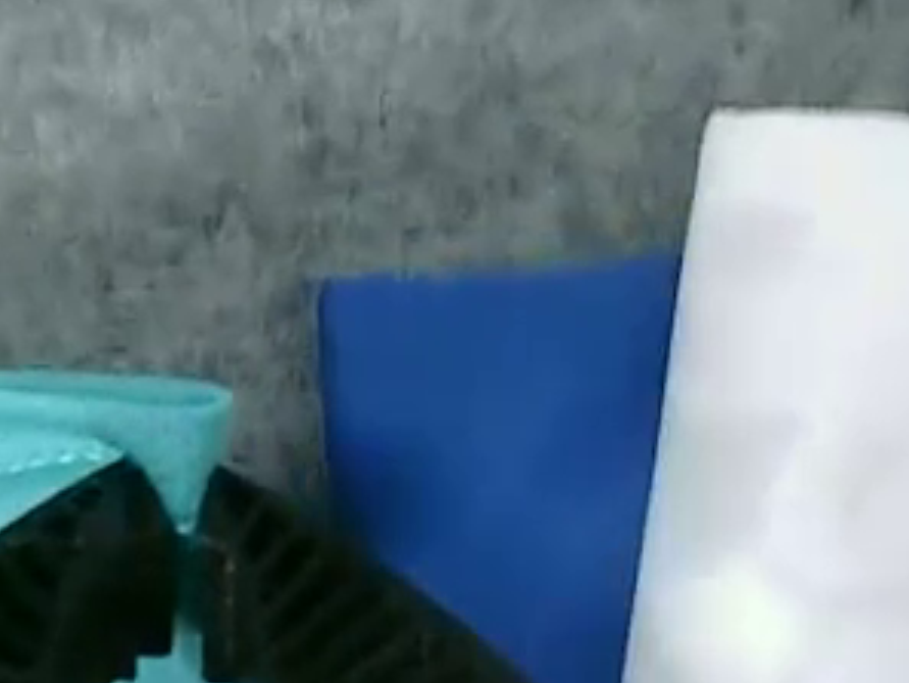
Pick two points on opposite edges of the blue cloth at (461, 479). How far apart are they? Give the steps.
True size ≈ 3.7 cm
Edges: (327, 463), (643, 502)
Apparent size = sqrt((643 - 327)^2 + (502 - 463)^2) = 318 px
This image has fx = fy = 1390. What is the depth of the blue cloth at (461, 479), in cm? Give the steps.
Depth = focal length * true size / apparent size = 1390 * 3.7 / 318 = 16.2 cm
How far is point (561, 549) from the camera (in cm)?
16.2
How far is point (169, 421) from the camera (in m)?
0.15
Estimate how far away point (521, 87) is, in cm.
17.0
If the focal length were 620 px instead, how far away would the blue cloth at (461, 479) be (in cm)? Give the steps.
Depth = focal length * true size / apparent size = 620 * 3.7 / 318 = 7.2 cm
